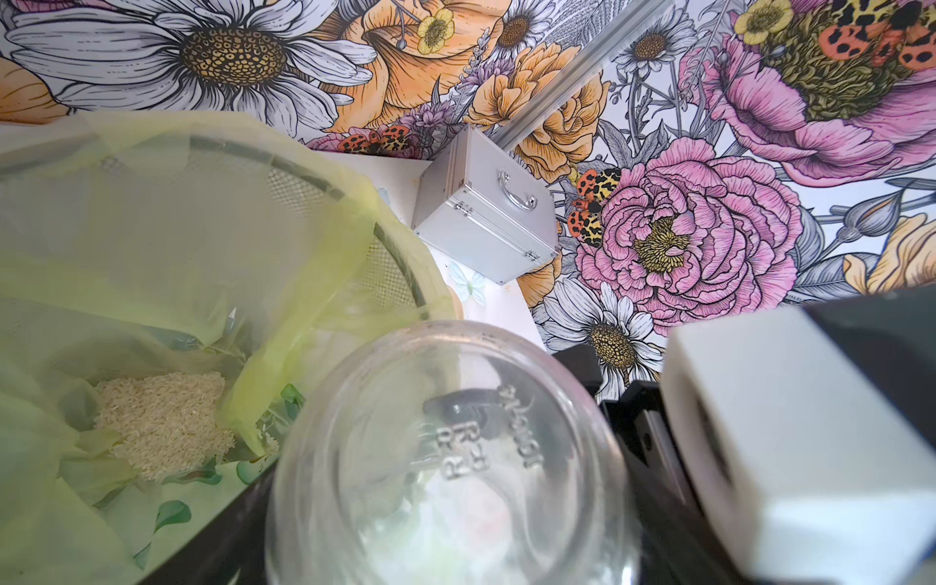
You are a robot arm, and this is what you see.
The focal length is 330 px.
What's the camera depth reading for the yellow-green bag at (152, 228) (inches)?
7.0 in

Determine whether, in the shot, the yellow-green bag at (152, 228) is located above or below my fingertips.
Above

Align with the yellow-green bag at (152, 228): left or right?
Left

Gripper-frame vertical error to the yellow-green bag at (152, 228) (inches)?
1.3 in up

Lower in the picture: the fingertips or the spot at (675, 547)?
The spot at (675, 547)

